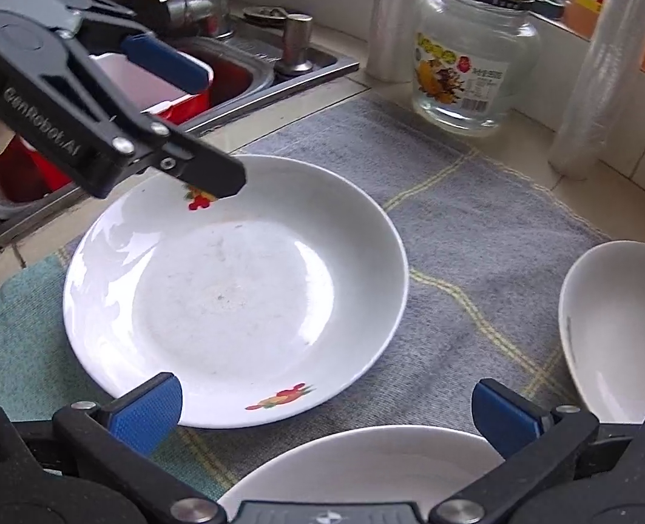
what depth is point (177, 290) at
24.7 centimeters.

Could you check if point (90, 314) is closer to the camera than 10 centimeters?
No.

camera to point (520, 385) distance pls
22.2 centimeters.

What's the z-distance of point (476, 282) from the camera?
25.6 centimeters.

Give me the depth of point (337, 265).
25.9 centimeters.

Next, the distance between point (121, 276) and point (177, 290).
3.4 centimeters.

